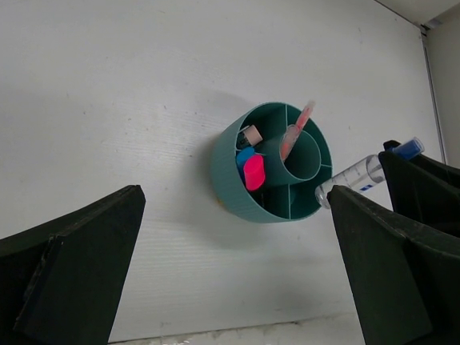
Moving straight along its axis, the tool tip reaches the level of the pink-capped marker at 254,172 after 4.4 inches.
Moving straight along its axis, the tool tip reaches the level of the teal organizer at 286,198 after 4.5 inches.
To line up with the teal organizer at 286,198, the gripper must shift right.
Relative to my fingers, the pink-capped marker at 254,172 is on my right.
